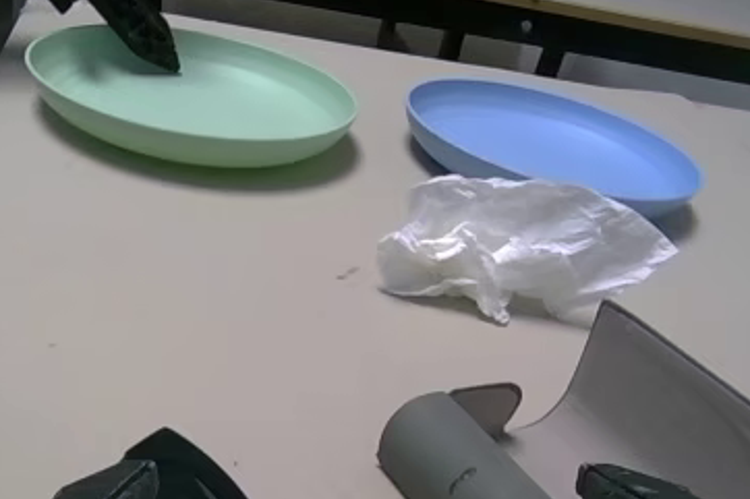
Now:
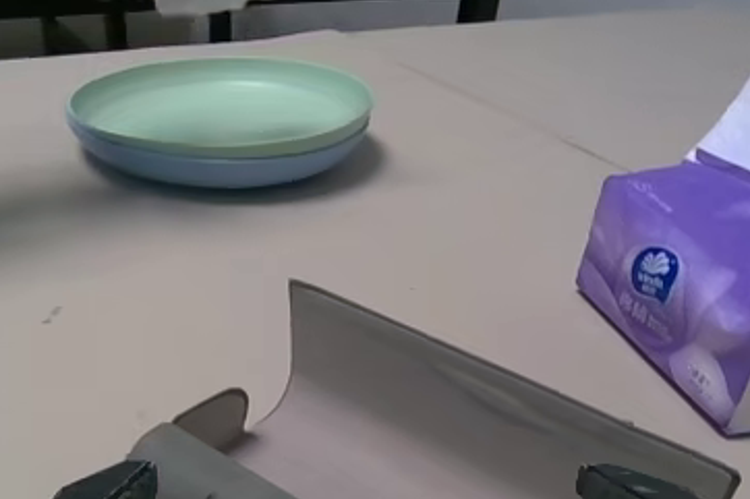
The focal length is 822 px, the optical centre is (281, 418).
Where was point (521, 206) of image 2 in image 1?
out of view
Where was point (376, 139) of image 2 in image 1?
[694, 212]
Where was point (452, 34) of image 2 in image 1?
out of view
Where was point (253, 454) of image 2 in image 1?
[514, 452]
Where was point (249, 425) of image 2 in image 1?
[510, 427]
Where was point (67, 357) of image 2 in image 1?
[351, 312]
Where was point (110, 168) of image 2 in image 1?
[428, 162]
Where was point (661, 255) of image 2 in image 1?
out of view
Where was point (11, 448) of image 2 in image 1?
[283, 372]
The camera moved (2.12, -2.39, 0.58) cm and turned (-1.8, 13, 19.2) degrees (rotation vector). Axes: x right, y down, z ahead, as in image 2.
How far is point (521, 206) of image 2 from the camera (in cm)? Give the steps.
Same point in image 1: out of view, so can't triangulate
Estimated depth ≈ 48.1 cm
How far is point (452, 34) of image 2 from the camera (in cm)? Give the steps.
Same point in image 1: out of view, so can't triangulate
Estimated depth ≈ 83.7 cm
